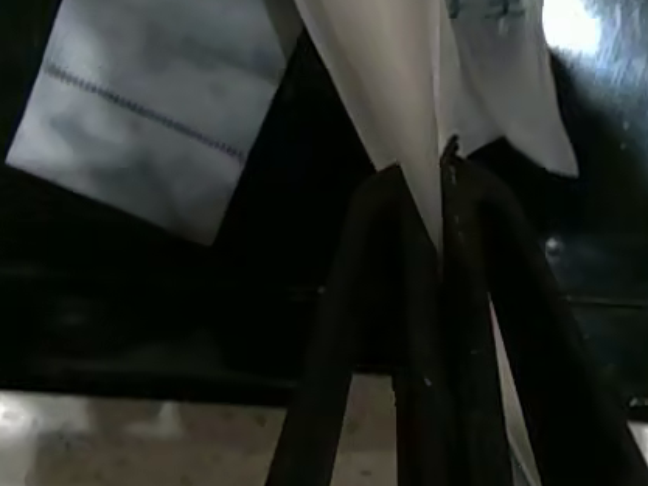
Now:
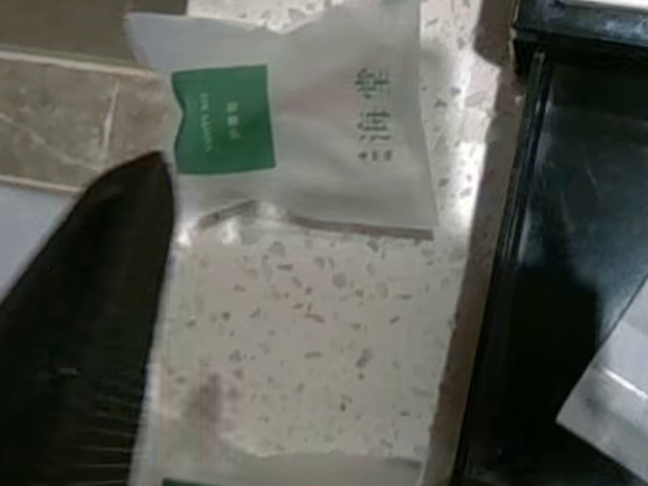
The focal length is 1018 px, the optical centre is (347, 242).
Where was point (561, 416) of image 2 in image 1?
[15, 153]
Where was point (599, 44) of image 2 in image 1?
out of view
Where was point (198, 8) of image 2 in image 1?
out of view
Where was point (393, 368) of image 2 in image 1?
out of view
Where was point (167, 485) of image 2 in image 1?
out of view
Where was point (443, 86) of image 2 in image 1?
out of view
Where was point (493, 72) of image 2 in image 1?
out of view
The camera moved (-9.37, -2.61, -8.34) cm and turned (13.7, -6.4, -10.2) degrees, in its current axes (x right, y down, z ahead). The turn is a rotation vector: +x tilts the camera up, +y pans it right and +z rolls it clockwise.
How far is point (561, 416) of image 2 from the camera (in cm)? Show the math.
Match in image 1: (15, 153)
Lens distortion: small
With the camera's turn undone = (15, 153) rotated by (-13.7, 6.4, 10.2) degrees = (135, 350)
Shift in x = 135 - 561 = -426 px
Pixels from centre = 135 - 347 = -212 px
Depth = (focal length · move right - pixels from centre · move ahead) / shift = (1018 · (-9.37) - (-212) · (-8.34)) / (-426) = (-9538.66 - 1768.08) / (-426) = -11306.74 / (-426) = 26.5 cm
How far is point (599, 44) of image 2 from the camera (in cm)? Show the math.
Match in image 1: out of view, so can't triangulate
Depth ≈ 22.4 cm
